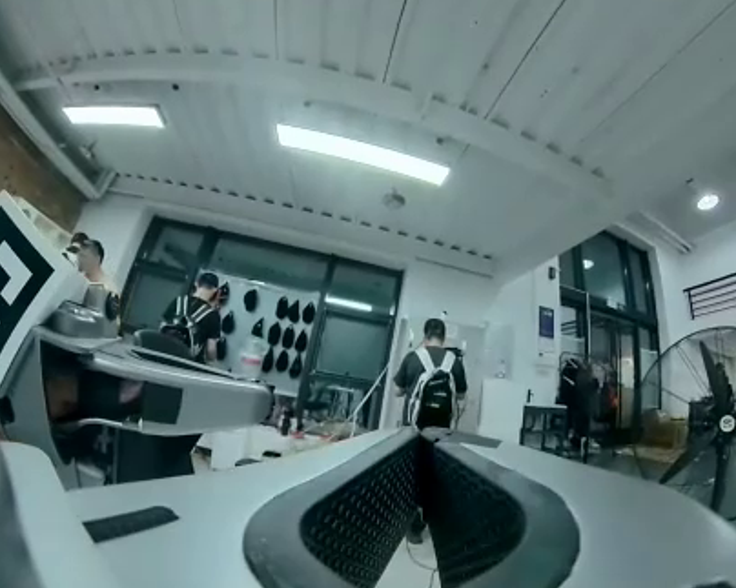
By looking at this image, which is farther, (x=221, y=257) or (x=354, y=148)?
(x=221, y=257)

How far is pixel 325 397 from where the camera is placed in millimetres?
3121

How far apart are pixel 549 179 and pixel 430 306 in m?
1.925

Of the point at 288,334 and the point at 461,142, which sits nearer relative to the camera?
the point at 461,142

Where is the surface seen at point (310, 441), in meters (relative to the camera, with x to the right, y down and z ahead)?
(-0.601, 1.442, 2.562)

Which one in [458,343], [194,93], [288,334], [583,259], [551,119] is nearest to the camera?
[551,119]

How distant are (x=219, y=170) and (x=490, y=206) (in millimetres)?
2948

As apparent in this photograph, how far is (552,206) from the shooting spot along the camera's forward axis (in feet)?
7.212

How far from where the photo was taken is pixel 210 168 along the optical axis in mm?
2825

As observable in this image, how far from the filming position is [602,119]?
4.110ft

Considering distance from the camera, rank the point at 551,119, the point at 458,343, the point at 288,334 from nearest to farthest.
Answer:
the point at 551,119 → the point at 458,343 → the point at 288,334

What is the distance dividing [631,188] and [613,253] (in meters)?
4.192

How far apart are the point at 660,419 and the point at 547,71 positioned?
18.248 feet

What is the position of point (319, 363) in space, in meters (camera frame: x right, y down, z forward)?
(-0.583, 0.815, 3.255)

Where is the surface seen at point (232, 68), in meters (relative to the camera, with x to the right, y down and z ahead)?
(-0.957, -1.468, 1.487)

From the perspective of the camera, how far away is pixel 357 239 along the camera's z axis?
341.3cm

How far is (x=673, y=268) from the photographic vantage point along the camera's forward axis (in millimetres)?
4027

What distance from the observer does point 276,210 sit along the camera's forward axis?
132.19 inches

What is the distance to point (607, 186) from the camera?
1.682 m

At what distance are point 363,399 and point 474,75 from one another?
3.183 meters

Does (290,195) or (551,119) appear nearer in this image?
(551,119)

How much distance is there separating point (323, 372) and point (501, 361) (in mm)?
2087

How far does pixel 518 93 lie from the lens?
4.432 ft
